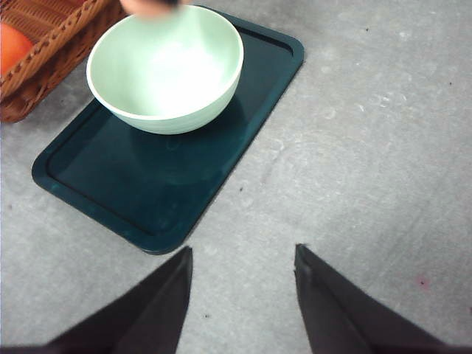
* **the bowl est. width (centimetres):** 12.7
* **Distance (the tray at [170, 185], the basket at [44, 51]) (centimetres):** 16.6
